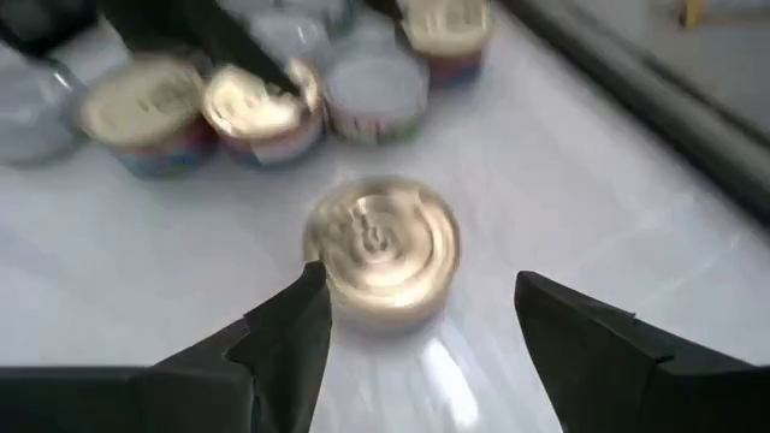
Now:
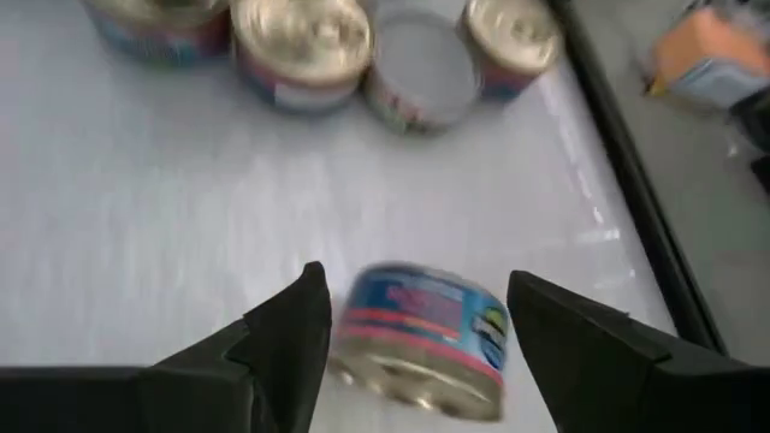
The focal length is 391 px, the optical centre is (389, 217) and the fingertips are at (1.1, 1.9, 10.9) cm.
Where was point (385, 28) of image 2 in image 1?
[331, 71]
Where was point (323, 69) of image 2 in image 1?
[283, 120]
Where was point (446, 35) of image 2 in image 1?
[387, 55]
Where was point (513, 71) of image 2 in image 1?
[459, 55]
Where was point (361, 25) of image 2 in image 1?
[306, 77]
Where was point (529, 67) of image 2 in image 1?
[473, 43]
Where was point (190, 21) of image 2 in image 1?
[171, 127]
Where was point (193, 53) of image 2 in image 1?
[190, 154]
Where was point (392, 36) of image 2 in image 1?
[339, 75]
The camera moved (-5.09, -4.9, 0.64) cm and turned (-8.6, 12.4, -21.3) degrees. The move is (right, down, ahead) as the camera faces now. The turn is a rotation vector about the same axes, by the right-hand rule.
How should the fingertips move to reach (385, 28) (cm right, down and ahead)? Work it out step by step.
In image 1: (331, 71)
Lens distortion: small
Corrected for the turn = (331, 71) rotated by (8.6, -12.4, 21.3) degrees = (312, -37)
Parallax in x = 312 − 385 = -73 px
Pixels from centre = 312 − 389 = -77 px
Depth = (focal length × move right − pixels from centre × move ahead) ÷ parallax = (391 × (-5.09) − (-77) × 0.64) ÷ (-73) = (-1990.19 − (-49.28)) ÷ (-73) = -1940.91 ÷ (-73) = 26.6 cm
Right of the camera = (x − centre x) × depth ÷ focal length = (385 − 389) × 26.6 ÷ 391 = -0.3 cm
Down from the camera = (y − centre y) × depth ÷ focal length = (28 − 217) × 26.6 ÷ 391 = -12.9 cm
From the fingertips = (right, down, depth) − fingertips = (-0.3, -12.9, 26.6) − (1.1, 1.9, 10.9) = (-1.4, -14.8, 15.7) cm
Between the fingers? no
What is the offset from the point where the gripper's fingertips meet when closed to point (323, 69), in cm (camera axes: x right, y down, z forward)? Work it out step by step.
In image 1: (283, 120)
Lens distortion: small
Corrected for the turn = (283, 120) rotated by (8.6, -12.4, 21.3) degrees = (239, -9)
Parallax in x = 239 − 323 = -84 px
Pixels from centre = 239 − 389 = -150 px
Depth = (focal length × move right − pixels from centre × move ahead) ÷ parallax = (391 × (-5.09) − (-150) × 0.64) ÷ (-84) = (-1990.19 − (-96)) ÷ (-84) = -1894.19 ÷ (-84) = 22.5 cm
Right of the camera = (x − centre x) × depth ÷ focal length = (323 − 389) × 22.5 ÷ 391 = -3.8 cm
Down from the camera = (y − centre y) × depth ÷ focal length = (69 − 217) × 22.5 ÷ 391 = -8.5 cm
From the fingertips = (right, down, depth) − fingertips = (-3.8, -8.5, 22.5) − (1.1, 1.9, 10.9) = (-4.9, -10.4, 11.6) cm
Between the fingers? no
